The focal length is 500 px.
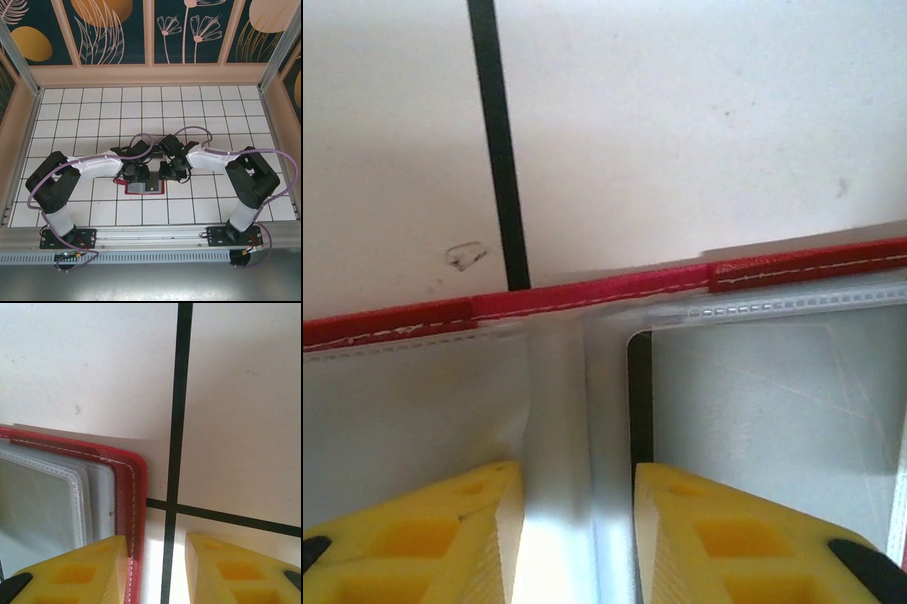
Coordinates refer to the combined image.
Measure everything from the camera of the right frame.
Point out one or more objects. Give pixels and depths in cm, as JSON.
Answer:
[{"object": "small dark scuff", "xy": [466, 257], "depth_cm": 8.0}]

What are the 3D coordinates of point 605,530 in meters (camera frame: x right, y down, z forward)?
(0.000, 0.046, 0.100)

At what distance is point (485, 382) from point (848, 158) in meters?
0.079

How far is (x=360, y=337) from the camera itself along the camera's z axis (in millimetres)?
77

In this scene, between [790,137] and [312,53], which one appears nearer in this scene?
[312,53]

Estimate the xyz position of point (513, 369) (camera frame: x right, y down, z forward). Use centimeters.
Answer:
(-1.6, 1.2, 8.5)

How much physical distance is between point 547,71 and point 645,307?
0.042 metres

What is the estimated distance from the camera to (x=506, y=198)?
8.0 centimetres

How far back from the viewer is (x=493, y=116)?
0.076 meters

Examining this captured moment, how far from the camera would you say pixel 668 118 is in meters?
0.084

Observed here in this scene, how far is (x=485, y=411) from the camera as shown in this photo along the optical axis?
3.38 inches

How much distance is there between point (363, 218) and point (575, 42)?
0.042m

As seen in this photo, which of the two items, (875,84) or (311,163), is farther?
(875,84)

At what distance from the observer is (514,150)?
0.256 ft

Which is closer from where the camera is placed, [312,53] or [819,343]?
[312,53]

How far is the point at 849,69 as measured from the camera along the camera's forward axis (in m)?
0.092

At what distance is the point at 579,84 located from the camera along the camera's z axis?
0.078 meters

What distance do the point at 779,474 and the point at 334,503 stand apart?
0.087m
